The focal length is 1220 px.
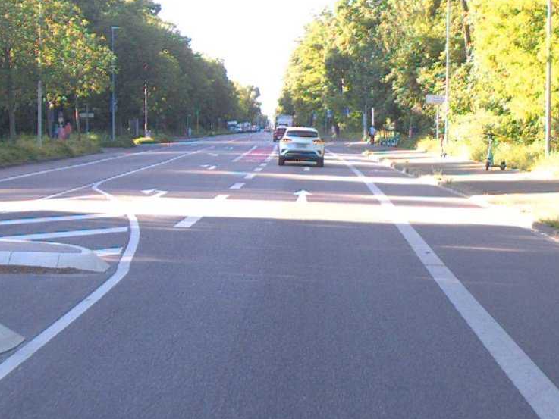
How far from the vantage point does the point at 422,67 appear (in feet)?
251

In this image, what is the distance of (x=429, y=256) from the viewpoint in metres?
14.9

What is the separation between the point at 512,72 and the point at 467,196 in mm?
19468

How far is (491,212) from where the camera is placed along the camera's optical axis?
74.0 feet

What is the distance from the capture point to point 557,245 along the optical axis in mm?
16534

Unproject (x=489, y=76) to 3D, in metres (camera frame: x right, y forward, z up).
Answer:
(8.93, 51.43, 5.34)

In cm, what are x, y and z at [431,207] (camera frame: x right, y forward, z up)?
(295, 2371, 5)

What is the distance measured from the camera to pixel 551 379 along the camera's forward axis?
24.9 feet

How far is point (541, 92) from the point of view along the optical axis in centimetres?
4257

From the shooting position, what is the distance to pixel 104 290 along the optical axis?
11.5m

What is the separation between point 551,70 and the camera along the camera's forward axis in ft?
129

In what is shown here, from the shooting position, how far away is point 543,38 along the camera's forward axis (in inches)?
1533

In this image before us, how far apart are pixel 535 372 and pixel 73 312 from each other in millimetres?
4042

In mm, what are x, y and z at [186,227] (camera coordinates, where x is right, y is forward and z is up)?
(-1367, 18373, -256)
